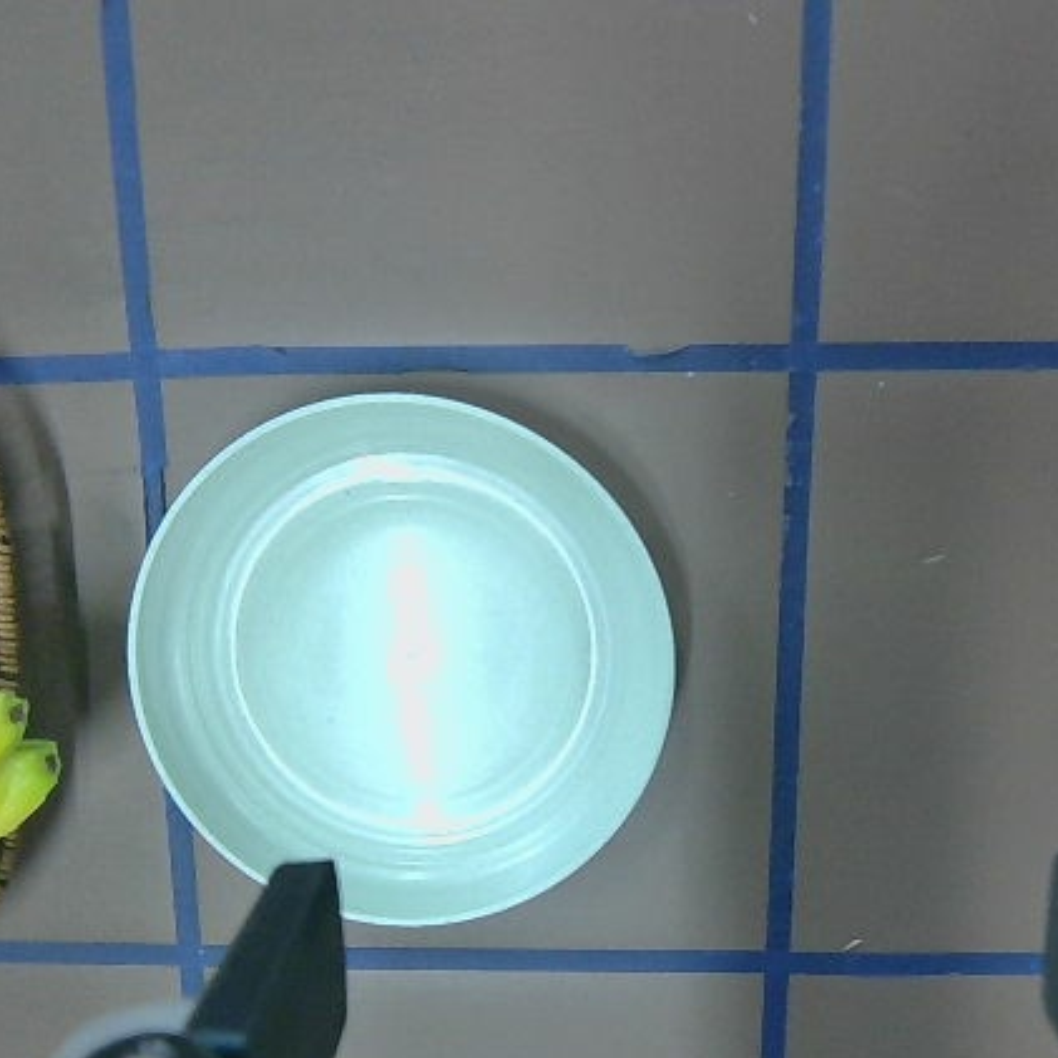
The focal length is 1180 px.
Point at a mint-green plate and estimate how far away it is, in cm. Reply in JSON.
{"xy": [400, 627], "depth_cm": 44.3}
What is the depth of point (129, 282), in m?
0.42
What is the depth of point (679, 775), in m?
0.46
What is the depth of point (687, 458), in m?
0.43
